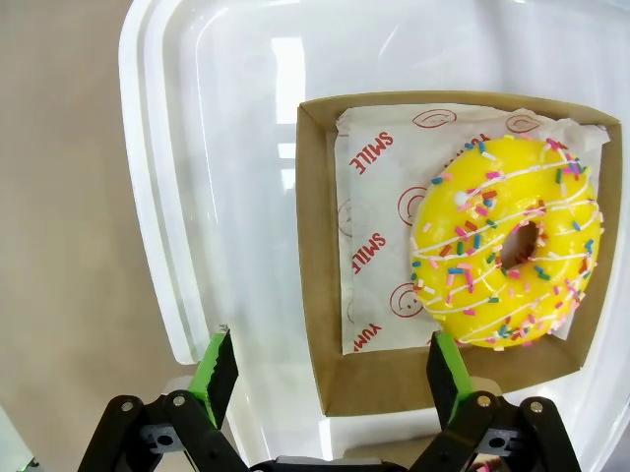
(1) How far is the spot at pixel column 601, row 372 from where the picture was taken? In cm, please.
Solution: 18.0 centimetres, roughly.
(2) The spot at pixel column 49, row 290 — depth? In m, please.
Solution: Around 0.174 metres.
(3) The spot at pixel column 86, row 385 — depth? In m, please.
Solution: Around 0.194 metres.
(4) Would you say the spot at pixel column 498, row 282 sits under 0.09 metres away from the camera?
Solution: No.
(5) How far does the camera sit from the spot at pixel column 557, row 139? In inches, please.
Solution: About 4.7 inches from the camera.
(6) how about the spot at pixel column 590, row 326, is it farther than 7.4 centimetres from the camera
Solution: Yes.
